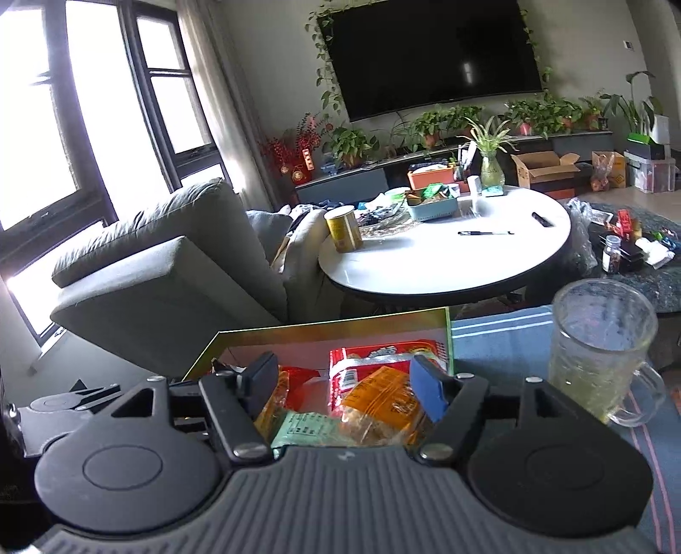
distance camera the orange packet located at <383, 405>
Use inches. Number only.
8.1
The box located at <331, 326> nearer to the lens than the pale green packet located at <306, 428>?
No.
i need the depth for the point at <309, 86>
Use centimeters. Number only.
205.7
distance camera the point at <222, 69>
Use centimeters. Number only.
186.8
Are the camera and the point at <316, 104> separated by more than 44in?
Yes.
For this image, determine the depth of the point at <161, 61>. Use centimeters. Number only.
151.4
